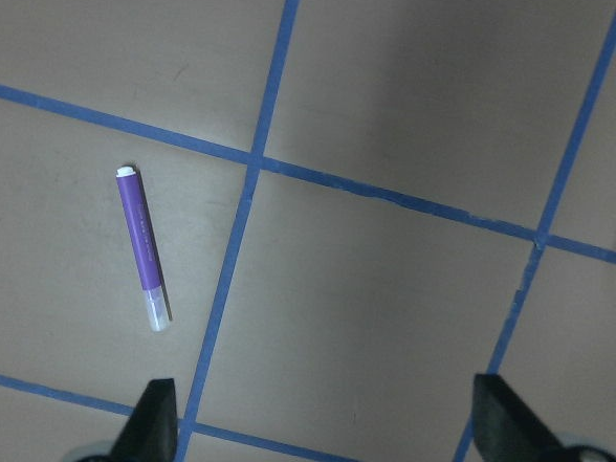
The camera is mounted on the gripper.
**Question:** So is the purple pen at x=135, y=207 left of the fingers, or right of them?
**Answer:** left

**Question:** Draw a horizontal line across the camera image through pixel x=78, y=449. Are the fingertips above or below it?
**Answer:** above

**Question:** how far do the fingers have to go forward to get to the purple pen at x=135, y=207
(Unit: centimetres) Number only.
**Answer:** 22.1

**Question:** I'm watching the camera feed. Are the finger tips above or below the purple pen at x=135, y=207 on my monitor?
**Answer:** below

